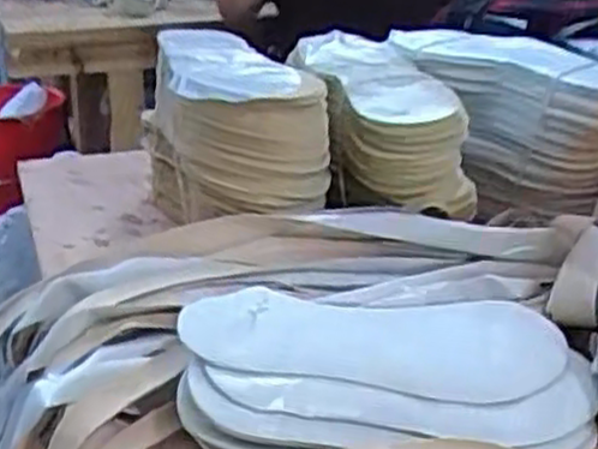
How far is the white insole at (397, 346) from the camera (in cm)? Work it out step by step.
Edges: (176, 334), (568, 358)
Actual size ≈ 23.8 cm
Size in pixels = √((568 − 176)² + (358 − 334)²) = 393 px
Focal length ≈ 890 px
Depth = focal length × actual size / size in pixels = 890 × 23.8 / 393 = 53.9 cm
